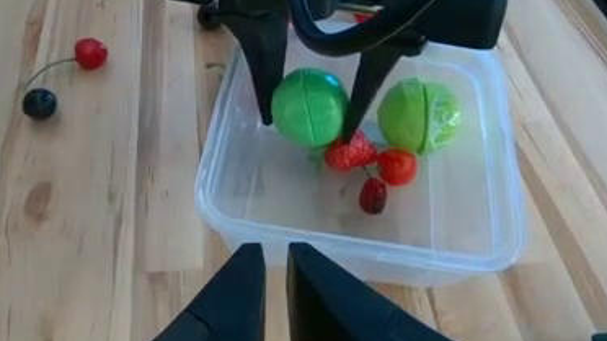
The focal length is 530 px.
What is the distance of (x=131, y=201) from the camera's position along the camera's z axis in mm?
345

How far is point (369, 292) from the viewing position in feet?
0.276

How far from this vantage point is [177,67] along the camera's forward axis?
1.402ft

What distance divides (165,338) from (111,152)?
0.328 m

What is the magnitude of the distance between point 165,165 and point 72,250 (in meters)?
0.087

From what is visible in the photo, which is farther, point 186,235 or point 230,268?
point 186,235

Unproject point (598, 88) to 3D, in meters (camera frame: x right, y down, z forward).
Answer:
(0.244, -0.068, 0.487)

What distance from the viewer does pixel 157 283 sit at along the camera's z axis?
314mm

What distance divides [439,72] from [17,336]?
0.361 m

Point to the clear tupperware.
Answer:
(465,232)

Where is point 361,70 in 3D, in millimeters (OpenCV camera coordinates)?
(35, -62, 342)

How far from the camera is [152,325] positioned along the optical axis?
0.980ft

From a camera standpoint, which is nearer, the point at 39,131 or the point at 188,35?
the point at 39,131

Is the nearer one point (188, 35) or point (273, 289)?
point (273, 289)

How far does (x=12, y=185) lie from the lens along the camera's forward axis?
342 mm

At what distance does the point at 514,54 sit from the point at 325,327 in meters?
0.479

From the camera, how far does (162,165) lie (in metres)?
0.366

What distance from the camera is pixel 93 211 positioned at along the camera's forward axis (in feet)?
1.108
